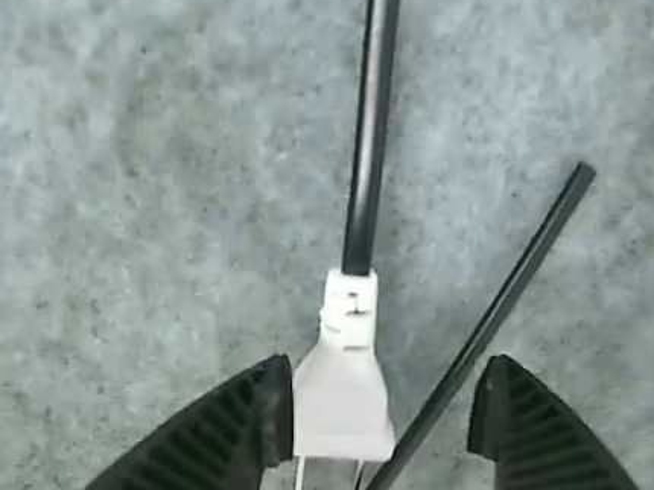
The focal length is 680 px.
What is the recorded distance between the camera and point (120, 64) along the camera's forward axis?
0.121m

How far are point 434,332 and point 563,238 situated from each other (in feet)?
0.111

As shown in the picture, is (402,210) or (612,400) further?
(612,400)

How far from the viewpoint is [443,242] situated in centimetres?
14.1

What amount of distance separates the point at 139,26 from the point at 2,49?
0.023 meters

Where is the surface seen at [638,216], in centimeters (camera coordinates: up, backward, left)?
(0.6, -14.3, -6.6)

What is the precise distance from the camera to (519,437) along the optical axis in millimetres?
102

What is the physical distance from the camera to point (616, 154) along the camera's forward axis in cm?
13.7

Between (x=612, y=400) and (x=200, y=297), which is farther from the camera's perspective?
(x=612, y=400)

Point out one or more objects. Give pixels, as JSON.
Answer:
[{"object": "thick black cord", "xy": [373, 81]}, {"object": "thin black cord", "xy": [496, 309]}]

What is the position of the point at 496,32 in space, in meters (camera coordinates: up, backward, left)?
(0.039, -0.125, -0.031)

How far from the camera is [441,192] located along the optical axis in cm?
13.7

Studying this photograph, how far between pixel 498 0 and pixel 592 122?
0.103 feet

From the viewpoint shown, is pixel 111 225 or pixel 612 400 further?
pixel 612 400

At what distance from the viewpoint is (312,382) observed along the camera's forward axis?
13.4 centimetres

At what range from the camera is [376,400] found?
136 millimetres

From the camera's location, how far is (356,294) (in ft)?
0.432

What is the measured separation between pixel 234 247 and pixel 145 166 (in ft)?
0.076
